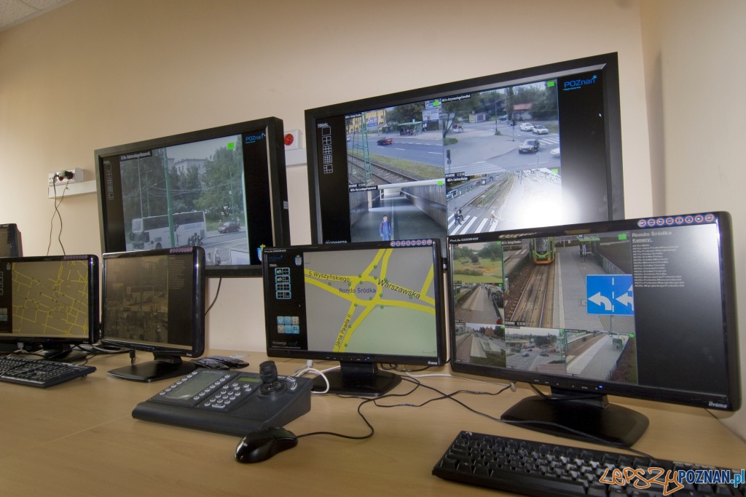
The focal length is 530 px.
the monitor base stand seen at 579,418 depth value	99.3 cm
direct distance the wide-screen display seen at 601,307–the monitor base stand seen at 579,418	21.5 cm
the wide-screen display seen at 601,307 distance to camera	97.1 cm
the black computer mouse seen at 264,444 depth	92.7 cm
